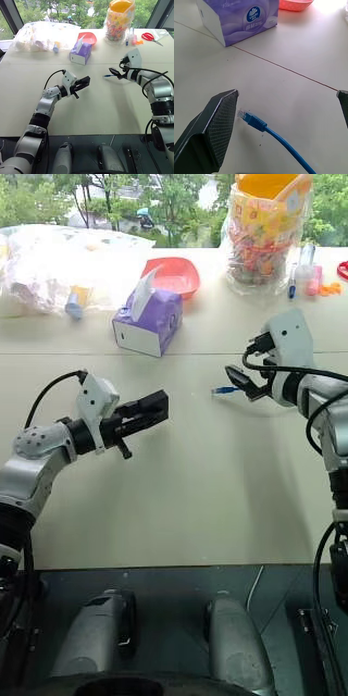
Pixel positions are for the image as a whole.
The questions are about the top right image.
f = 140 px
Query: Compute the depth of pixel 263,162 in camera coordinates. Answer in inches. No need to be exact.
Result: 5 inches.
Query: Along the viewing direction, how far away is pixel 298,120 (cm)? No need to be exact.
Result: 15 centimetres.
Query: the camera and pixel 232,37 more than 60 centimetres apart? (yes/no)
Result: No.
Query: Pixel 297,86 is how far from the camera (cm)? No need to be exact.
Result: 19 centimetres.
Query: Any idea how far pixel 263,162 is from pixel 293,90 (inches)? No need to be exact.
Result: 4 inches.
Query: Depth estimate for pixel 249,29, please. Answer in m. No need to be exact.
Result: 0.25 metres.
